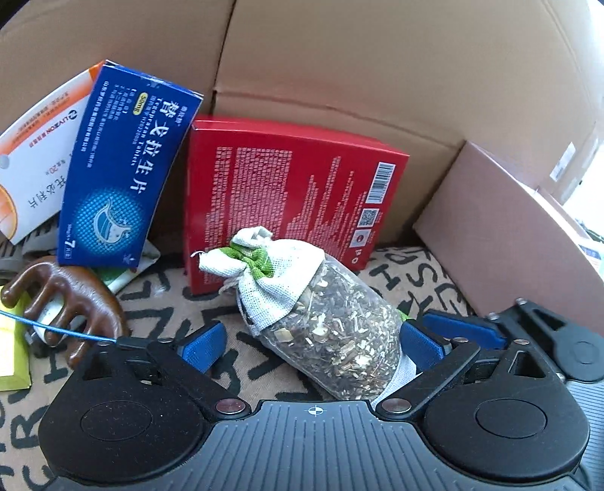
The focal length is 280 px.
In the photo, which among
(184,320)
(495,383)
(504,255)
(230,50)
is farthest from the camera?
(504,255)

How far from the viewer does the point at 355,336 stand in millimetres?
123

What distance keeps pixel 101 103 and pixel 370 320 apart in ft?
0.521

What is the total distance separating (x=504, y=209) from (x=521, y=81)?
0.151m

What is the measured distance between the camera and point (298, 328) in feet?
0.416

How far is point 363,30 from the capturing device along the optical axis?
13.0 cm

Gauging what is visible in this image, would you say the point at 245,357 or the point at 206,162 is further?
the point at 245,357

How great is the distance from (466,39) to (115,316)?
306mm

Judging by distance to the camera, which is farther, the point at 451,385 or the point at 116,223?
the point at 116,223

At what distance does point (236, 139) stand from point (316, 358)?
0.108m

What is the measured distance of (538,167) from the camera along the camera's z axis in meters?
0.330

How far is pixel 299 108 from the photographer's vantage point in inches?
6.27

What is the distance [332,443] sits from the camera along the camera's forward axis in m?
0.051

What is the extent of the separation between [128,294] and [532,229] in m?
0.299

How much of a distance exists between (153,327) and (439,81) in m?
0.262

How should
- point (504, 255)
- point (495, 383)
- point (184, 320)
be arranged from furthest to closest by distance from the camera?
1. point (504, 255)
2. point (184, 320)
3. point (495, 383)

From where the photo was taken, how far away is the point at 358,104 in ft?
0.558

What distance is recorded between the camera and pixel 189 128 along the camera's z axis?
0.120 meters

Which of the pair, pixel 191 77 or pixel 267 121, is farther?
pixel 267 121

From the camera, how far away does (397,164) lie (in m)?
0.173

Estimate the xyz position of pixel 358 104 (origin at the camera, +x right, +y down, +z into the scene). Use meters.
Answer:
(0.031, -0.104, 0.170)

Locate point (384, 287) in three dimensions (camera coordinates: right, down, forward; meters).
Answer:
(0.057, 0.024, 0.217)

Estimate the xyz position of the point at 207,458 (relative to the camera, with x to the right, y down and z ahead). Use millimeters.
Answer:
(-22, 41, 44)
